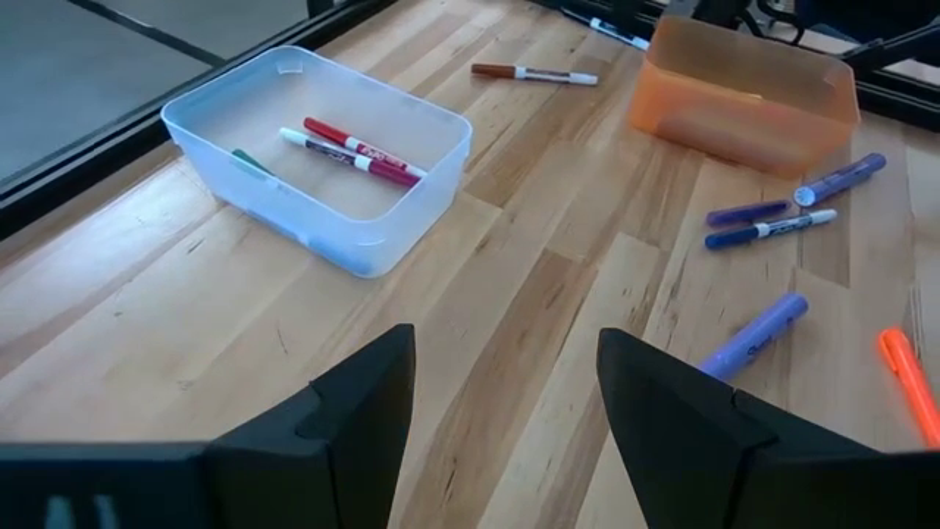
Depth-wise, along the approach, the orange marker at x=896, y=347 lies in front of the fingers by 7.5 inches.
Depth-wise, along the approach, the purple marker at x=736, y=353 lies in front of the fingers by 6.6 inches.
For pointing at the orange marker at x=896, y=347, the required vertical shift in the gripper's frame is down.
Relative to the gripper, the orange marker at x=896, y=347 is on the right.
